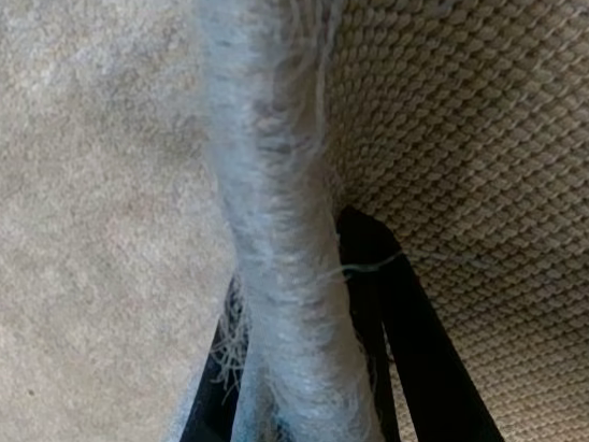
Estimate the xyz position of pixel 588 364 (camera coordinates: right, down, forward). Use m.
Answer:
(0.103, 0.050, 0.248)

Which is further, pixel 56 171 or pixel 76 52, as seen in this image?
pixel 56 171

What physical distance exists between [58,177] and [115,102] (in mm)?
48

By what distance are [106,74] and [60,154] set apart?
4.4 cm

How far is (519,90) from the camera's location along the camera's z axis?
189 mm

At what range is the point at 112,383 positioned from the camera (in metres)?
0.36

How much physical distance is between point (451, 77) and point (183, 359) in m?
0.20

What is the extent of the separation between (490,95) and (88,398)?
0.924 ft

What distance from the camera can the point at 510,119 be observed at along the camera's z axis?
19.4cm

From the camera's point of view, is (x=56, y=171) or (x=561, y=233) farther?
(x=56, y=171)

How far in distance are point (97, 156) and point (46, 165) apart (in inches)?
0.92

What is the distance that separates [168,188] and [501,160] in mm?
125

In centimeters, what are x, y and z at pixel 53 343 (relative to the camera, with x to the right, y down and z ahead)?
(-12.2, 6.3, 35.0)

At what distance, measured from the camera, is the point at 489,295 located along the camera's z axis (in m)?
0.23

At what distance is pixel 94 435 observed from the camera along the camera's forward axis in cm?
40.2

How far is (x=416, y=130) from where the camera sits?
19.6cm

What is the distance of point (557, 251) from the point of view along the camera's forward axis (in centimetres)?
21.9

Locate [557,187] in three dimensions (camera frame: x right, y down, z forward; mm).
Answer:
(74, -9, 204)

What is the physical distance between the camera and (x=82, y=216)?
0.29m

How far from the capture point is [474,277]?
22.8 cm
